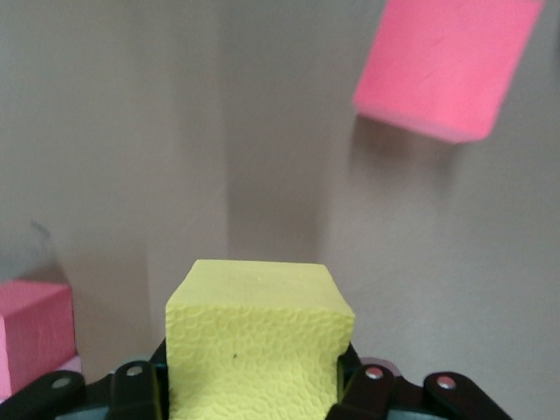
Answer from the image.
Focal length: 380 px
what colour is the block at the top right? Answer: It's bright pink.
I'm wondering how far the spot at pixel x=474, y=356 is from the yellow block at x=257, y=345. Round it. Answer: It comes to 18 cm.
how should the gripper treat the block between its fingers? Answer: It looks like soft foam, so use a light grip to avoid denting it.
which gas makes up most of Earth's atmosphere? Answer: Nitrogen makes up most of it, at about 78 percent.
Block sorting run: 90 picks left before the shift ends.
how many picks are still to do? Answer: There are 90 picks left.
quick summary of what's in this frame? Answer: A yellow textured block sits between black gripper fingers over a plain grey surface, with pink blocks at the left edge and upper right.
